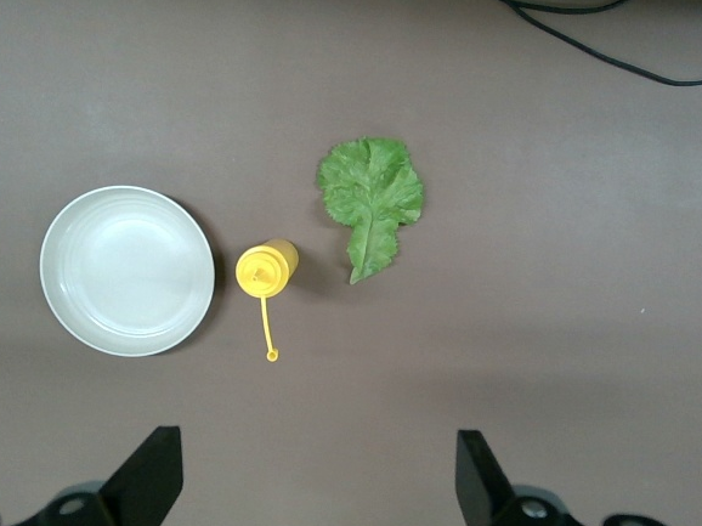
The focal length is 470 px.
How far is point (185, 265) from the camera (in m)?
0.549
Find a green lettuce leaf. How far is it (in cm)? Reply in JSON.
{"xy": [371, 185], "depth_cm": 53.8}
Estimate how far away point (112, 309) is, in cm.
55.3
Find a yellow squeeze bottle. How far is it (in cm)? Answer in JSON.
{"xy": [266, 267], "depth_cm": 40.9}
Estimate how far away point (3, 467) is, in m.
0.583
